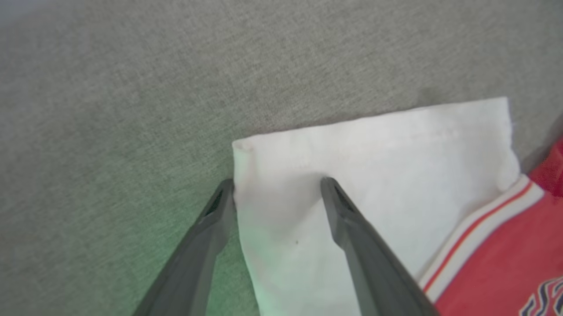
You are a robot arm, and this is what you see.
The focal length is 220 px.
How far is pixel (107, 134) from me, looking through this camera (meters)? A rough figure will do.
0.11 m
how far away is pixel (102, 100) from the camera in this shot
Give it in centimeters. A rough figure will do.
11 cm
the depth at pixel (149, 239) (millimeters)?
118 mm
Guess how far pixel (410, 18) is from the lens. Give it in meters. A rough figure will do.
0.14 m
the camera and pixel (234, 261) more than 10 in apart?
No
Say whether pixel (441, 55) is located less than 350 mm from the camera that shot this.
Yes
